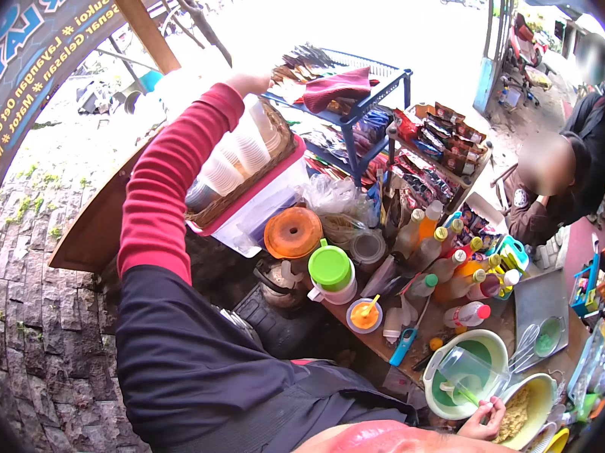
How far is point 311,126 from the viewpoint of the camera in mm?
685

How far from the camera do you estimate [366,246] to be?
0.624 meters

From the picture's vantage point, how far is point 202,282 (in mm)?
1033

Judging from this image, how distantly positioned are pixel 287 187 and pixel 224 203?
188 millimetres

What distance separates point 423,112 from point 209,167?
54.8 cm

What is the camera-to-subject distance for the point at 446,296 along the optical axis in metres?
0.533

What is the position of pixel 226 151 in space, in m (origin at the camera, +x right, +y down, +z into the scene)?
(-0.181, -0.179, 0.517)

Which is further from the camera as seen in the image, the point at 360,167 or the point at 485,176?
the point at 485,176

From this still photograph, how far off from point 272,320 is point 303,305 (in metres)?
0.157

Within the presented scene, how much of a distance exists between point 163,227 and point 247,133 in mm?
365

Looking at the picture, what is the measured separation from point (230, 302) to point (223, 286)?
14.1 centimetres

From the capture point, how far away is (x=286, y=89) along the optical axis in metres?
0.502

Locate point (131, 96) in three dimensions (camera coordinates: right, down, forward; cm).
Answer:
(-130.6, -98.3, 121.3)

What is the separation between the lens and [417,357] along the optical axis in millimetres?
558

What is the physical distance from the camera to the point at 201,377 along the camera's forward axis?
5.55 inches

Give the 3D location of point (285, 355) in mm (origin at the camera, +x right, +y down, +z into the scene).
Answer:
(-67, 540, 865)

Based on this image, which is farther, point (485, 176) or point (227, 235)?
point (485, 176)

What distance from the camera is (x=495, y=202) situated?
73.5 cm

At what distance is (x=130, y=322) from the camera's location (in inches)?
5.41

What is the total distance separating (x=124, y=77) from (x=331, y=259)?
7.271 ft

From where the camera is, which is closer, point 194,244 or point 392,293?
point 392,293
